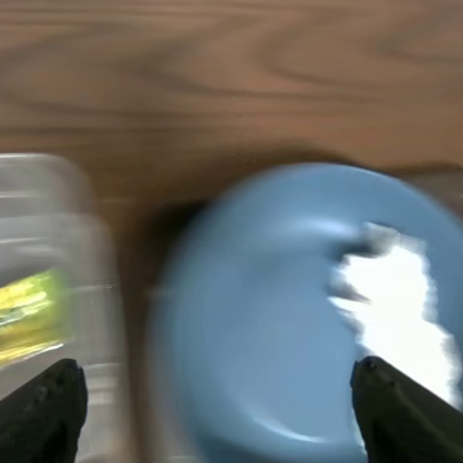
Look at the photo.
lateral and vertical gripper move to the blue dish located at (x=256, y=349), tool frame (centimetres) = right: 2.6 and down: 10.6
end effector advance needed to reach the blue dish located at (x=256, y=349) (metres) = 0.129
